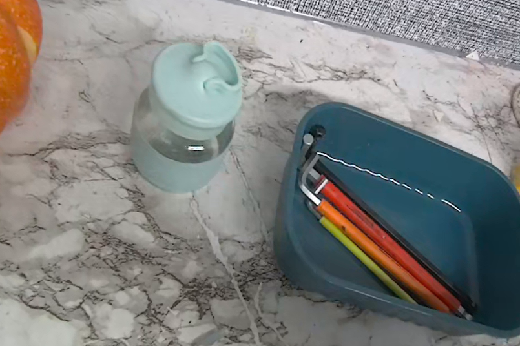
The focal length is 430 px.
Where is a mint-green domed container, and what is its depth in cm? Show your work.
Location: (189, 102)
Opposite edges: (159, 188), (213, 41)
Size in pixels = √((213 − 159)² + (188 − 41)²) = 157 px
Physical size ≈ 11.5 cm
Distance = focal length × physical size ÷ size in pixels = 430 × 11.5 ÷ 157 = 31.5 cm
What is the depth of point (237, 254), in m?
0.370
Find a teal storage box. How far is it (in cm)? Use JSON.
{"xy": [438, 194], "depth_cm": 46.6}
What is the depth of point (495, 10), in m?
0.572
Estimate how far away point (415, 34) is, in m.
0.590
